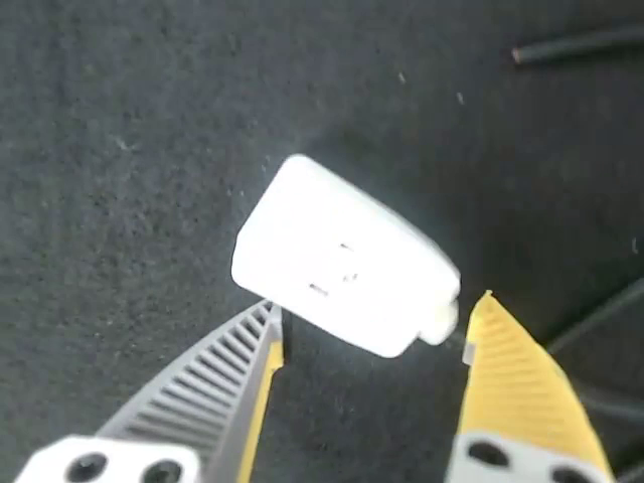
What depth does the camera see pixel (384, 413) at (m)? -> 0.138 m
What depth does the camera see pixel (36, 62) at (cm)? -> 9.8 cm
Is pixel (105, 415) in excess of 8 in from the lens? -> No
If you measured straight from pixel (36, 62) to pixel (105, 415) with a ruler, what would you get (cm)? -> 9.9 cm
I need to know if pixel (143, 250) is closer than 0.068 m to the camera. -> No
